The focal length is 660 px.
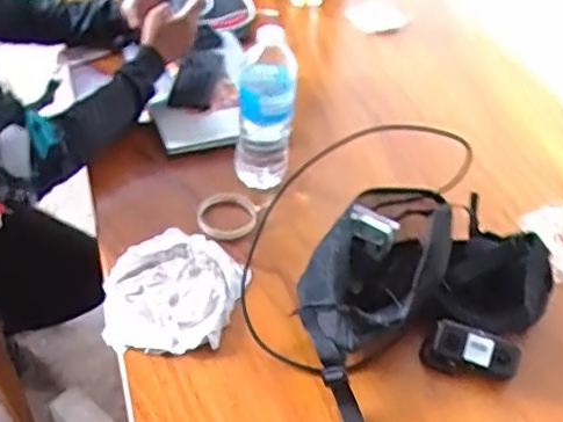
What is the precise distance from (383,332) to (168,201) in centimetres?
46.6

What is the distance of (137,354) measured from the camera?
0.792 metres

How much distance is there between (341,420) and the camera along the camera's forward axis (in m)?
0.747

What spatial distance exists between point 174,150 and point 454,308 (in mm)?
487

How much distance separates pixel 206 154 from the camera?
109.8 centimetres

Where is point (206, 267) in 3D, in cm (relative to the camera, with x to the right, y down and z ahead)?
(-10.3, 7.7, 90.1)

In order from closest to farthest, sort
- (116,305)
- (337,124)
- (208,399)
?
(208,399) < (116,305) < (337,124)

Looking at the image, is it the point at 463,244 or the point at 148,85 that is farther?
the point at 148,85

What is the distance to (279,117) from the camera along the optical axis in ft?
3.031

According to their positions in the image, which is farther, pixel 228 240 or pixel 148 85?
pixel 148 85

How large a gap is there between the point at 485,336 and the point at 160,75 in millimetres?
649

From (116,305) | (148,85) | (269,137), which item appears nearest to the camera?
(116,305)

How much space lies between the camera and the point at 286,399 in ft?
2.509

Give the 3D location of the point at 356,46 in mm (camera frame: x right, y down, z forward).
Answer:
(152, -330, 1328)

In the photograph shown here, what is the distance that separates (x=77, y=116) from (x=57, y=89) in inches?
13.39

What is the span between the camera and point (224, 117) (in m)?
1.088

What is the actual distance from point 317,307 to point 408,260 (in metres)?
0.193

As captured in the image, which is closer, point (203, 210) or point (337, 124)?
point (203, 210)

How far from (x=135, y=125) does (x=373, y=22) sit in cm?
58.0

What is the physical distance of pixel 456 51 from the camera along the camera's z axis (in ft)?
4.555

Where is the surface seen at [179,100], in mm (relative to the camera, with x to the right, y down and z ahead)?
(-169, -183, 1088)

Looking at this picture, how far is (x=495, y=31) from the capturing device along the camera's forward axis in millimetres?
1449

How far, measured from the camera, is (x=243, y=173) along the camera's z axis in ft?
3.315
